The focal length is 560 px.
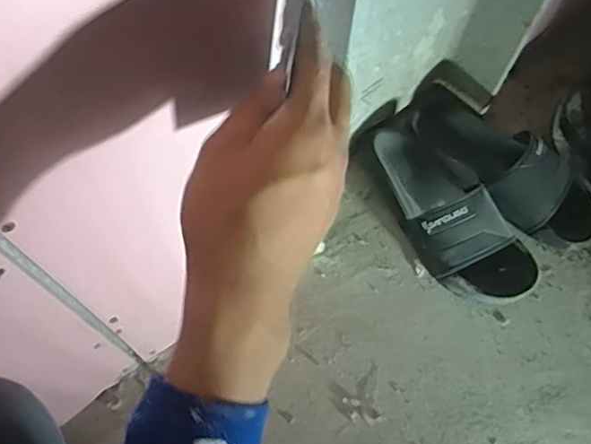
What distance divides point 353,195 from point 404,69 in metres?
0.17

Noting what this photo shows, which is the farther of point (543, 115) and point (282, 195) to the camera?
point (543, 115)

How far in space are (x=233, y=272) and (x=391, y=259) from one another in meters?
0.49

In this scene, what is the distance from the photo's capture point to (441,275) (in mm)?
671

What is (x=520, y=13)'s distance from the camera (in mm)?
618

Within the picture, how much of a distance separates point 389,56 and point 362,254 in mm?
243

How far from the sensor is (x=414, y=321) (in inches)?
26.51

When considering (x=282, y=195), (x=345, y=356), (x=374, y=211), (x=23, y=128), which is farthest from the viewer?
(x=374, y=211)

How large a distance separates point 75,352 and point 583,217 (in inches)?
23.67

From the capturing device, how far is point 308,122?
0.813ft

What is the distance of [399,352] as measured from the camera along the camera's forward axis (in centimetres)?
65.7

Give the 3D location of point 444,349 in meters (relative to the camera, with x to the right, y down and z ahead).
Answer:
(0.175, 0.150, 0.661)

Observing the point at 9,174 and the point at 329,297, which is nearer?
the point at 9,174

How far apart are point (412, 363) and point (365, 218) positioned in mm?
190

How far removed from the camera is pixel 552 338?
667 millimetres

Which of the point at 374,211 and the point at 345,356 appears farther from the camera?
the point at 374,211

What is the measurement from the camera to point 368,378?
0.64m

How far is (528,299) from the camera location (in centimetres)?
68.8

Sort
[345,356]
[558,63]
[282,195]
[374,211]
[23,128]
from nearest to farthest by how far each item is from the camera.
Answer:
[282,195] → [23,128] → [345,356] → [374,211] → [558,63]

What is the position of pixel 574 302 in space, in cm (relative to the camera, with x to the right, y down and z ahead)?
(34.1, 9.9, 68.7)

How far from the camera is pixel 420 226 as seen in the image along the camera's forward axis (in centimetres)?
67.4

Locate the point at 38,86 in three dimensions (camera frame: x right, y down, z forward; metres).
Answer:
(-0.131, -0.069, 0.285)

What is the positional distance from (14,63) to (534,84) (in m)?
0.77
